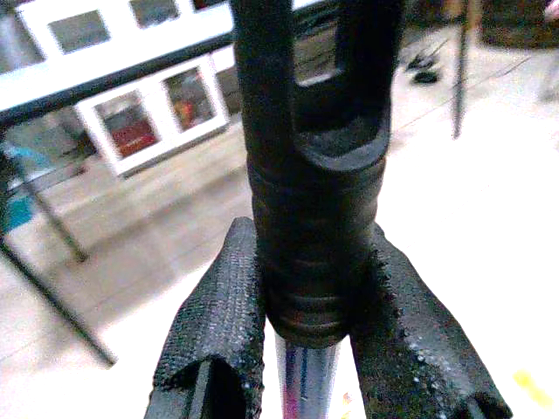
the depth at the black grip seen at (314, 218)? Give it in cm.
6.1

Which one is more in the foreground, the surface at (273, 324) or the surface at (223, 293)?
surface at (223, 293)

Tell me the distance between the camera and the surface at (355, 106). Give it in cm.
6.1

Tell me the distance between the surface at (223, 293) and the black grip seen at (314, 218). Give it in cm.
2.2

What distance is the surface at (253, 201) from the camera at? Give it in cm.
6.6

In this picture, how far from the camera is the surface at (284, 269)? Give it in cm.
7.0

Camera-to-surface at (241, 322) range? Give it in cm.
6.1

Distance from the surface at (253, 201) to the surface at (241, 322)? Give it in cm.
2.2

